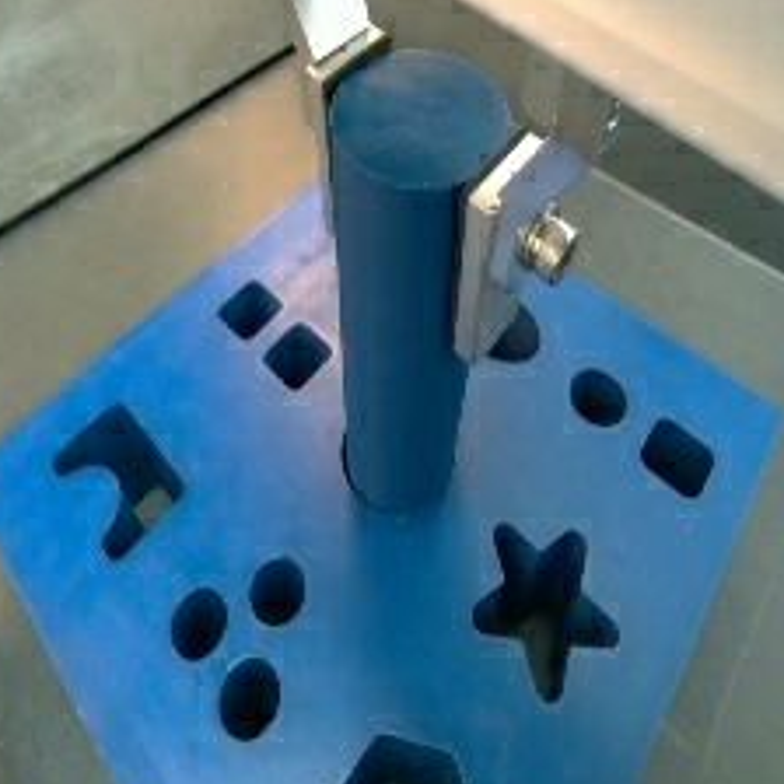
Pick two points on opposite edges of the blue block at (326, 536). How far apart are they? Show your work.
Real span ≈ 24.7 cm
Edges: (29, 420), (677, 674)
Span in pixels = sqrt((677 - 29)^2 + (674 - 420)^2) = 696 px
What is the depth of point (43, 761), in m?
0.206
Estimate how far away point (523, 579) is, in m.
0.201
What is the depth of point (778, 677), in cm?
21.3
